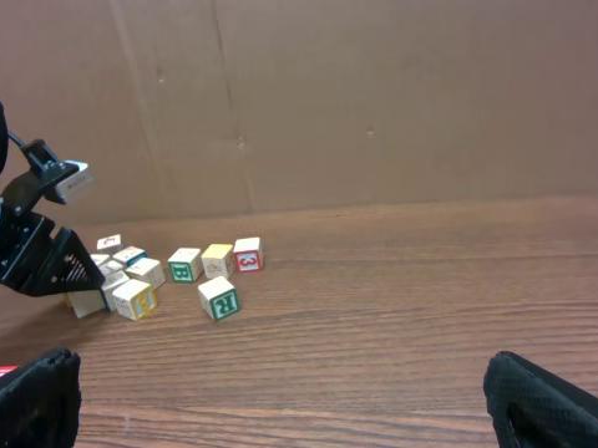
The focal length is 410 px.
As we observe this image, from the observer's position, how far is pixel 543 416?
77 millimetres

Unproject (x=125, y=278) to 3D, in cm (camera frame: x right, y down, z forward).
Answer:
(-19.7, 6.1, 45.4)

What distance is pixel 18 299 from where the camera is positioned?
1.638ft

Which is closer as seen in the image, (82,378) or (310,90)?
(82,378)

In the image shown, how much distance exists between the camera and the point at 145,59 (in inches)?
22.41

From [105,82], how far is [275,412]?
0.53 meters

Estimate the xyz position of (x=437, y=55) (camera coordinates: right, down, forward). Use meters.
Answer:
(0.181, -0.220, 0.525)

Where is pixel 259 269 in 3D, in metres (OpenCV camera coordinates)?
(-0.048, 0.055, 0.493)

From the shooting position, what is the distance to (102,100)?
60.4 cm

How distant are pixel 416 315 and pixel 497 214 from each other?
0.25 meters

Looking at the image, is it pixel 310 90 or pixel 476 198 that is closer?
pixel 310 90

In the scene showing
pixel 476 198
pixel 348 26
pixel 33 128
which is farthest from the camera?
pixel 33 128

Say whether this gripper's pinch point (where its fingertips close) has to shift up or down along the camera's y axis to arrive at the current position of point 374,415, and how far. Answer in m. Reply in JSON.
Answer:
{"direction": "down", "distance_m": 0.104}

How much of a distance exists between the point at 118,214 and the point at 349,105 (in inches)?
16.85

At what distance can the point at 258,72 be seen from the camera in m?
0.56

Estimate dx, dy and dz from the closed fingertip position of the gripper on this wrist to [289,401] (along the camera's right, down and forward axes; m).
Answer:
(-0.006, 0.103, 0.218)

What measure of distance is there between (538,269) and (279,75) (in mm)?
400

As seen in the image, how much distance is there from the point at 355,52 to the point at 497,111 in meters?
0.21

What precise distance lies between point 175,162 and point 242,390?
41.1 cm

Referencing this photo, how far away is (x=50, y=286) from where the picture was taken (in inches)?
14.54

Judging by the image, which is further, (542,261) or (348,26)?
(348,26)

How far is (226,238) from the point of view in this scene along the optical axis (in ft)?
1.91

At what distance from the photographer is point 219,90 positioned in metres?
0.58

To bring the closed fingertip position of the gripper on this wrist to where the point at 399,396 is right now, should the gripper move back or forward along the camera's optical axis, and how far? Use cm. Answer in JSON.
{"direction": "forward", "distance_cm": 20.9}

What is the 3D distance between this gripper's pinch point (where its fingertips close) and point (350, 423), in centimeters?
22.5

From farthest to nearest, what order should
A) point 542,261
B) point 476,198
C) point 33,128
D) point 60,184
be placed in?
point 33,128 > point 476,198 > point 542,261 > point 60,184

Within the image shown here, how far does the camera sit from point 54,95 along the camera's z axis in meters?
0.61
